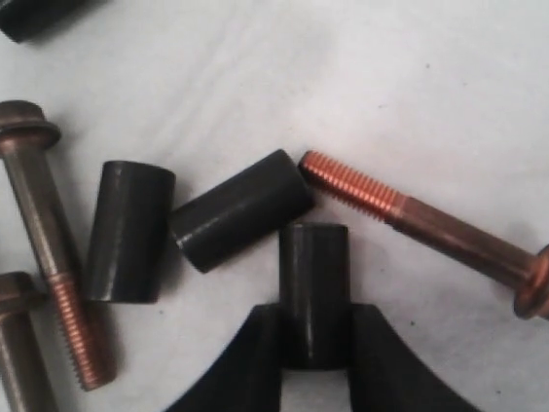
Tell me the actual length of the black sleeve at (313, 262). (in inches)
1.3in.

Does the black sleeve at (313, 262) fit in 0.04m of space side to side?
Yes.

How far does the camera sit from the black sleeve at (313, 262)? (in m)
0.108m.

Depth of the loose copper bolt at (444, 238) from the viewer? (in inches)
4.3in.

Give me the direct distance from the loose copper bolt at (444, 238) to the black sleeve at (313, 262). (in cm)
3.0cm.

